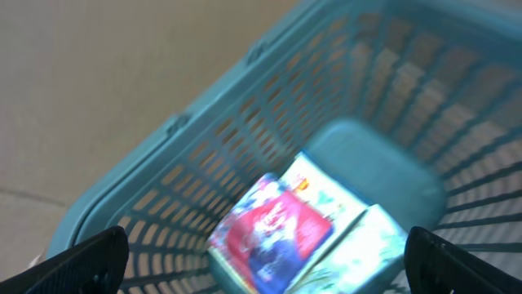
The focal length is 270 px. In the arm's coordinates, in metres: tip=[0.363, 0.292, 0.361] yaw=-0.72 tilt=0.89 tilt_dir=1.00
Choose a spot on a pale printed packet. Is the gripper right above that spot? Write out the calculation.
Pale printed packet: at (351, 238)
Spot straight below the gripper: (298, 258)
Offset right in the picture ≈ 0.074 m
Offset up in the picture ≈ 0.029 m
Picture right, in the arm's axes = (cos(yaw), sin(yaw)) = (cos(-0.72), sin(-0.72)) = (0.752, -0.659)
Picture up, in the arm's axes = (-sin(yaw), cos(yaw)) = (0.659, 0.752)
Move = offset right × picture right + offset up × picture up = 0.074 × (0.752, -0.659) + 0.029 × (0.659, 0.752) = (0.075, -0.027) m
New position = tip + move = (0.363, 0.292) + (0.075, -0.027) = (0.438, 0.265) m
Length of the move = √(0.075² + (-0.027)²) = 0.080 m
Lined up (within 0.02 m)? 0.080 ≥ 0.02, so no
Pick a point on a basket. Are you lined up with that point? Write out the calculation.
Basket: at (188, 122)
Spot straight below the gripper: (298, 258)
Offset right in the picture ≈ -0.090 m
Offset up in the picture ≈ 0.116 m
Picture right, in the arm's axes = (cos(yaw), sin(yaw)) = (cos(-0.72), sin(-0.72)) = (0.752, -0.659)
Picture up, in the arm's axes = (-sin(yaw), cos(yaw)) = (0.659, 0.752)
Move = offset right × picture right + offset up × picture up = -0.090 × (0.752, -0.659) + 0.116 × (0.659, 0.752) = (0.009, 0.147) m
New position = tip + move = (0.363, 0.292) + (0.009, 0.147) = (0.372, 0.439) m
Length of the move = √(0.009² + 0.147²) = 0.147 m
Lined up (within 0.02 m)? 0.147 ≥ 0.02, so no
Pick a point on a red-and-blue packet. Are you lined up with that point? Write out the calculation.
Red-and-blue packet: at (273, 233)
Spot straight below the gripper: (298, 258)
Offset right in the picture ≈ -0.031 m
Offset up in the picture ≈ 0.030 m
Picture right, in the arm's axes = (cos(yaw), sin(yaw)) = (cos(-0.72), sin(-0.72)) = (0.752, -0.659)
Picture up, in the arm's axes = (-sin(yaw), cos(yaw)) = (0.659, 0.752)
Move = offset right × picture right + offset up × picture up = -0.031 × (0.752, -0.659) + 0.030 × (0.659, 0.752) = (-0.004, 0.043) m
New position = tip + move = (0.363, 0.292) + (-0.004, 0.043) = (0.359, 0.335) m
Length of the move = √((-0.004)² + 0.043²) = 0.043 m
Lined up (within 0.02 m)? 0.043 ≥ 0.02, so no
